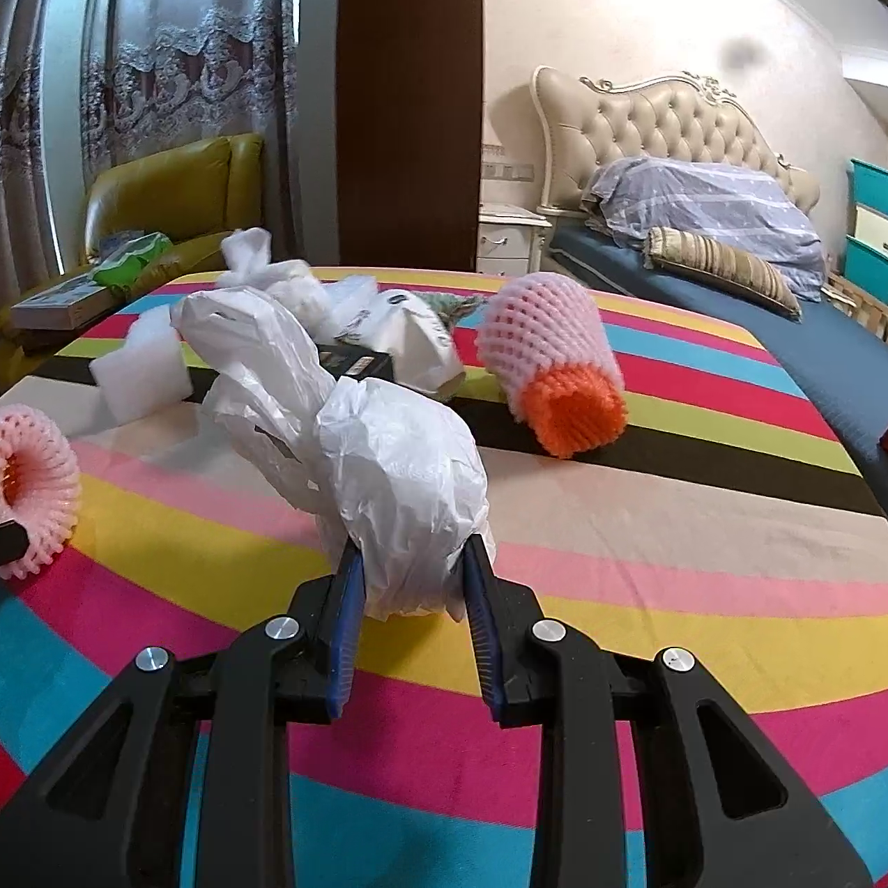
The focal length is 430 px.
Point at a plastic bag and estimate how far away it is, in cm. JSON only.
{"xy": [387, 469], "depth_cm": 11.1}
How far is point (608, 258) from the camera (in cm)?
128.3
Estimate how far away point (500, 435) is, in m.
0.234
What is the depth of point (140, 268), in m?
1.088
